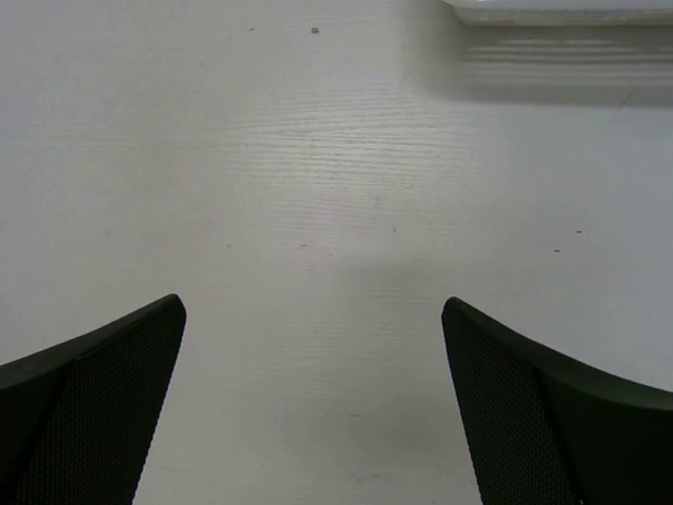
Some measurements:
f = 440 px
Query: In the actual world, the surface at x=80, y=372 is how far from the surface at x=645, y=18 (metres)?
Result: 0.41 m
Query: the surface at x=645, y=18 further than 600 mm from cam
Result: no
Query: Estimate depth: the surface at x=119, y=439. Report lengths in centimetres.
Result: That's 10 cm.
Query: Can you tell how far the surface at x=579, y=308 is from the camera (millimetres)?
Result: Somewhere near 342 mm.
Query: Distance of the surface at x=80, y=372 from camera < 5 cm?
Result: no
